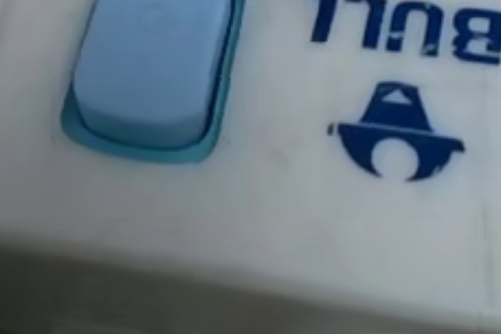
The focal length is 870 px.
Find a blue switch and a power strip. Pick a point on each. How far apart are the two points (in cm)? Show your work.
Blue switch: pixel (159, 40), depth ≈ 7.4 cm
Power strip: pixel (271, 117), depth ≈ 7.3 cm
Difference in the image plane ≈ 1.1 cm
Depth difference = 7.4 − 7.3 = 0.1 cm
Distance = √(difference in the image plane² + depth difference²) = √(1.1² + 0.1²) = 1.1 cm
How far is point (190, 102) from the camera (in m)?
0.07
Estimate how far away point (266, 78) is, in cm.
7.5
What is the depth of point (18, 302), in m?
0.08
